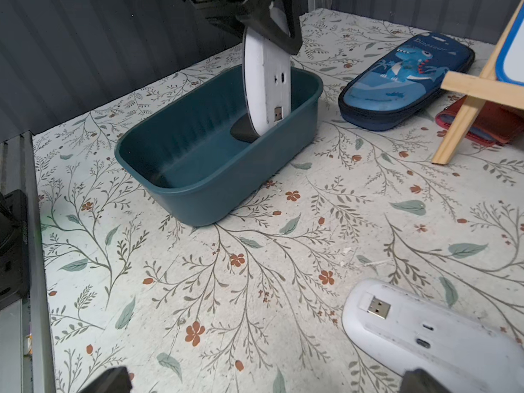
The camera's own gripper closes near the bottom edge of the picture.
The fingertips lie closer to one of the white mouse near (412, 334) and the dinosaur case near (395, 88): the white mouse.
